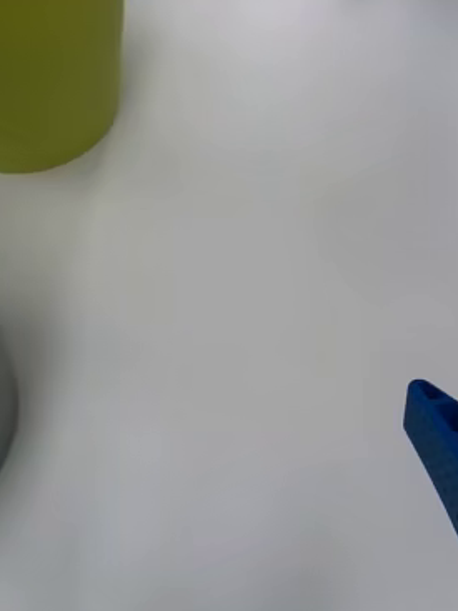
What is the distance between the camera and the point at [99, 483]? Use centimeters. No need to be exact. Tell me briefly.
From where the picture was taken, the point at [99, 483] is about 41 centimeters away.
What is the distance between the camera and the point at [42, 303]? Use centimeters. No need to be exact. Tell me briefly.
From where the picture was taken, the point at [42, 303] is about 46 centimeters away.
What is the distance between the camera and the point at [330, 516]? Use centimeters. No need to be exact. Tell me briefly.
From where the picture was taken, the point at [330, 516] is about 42 centimeters away.
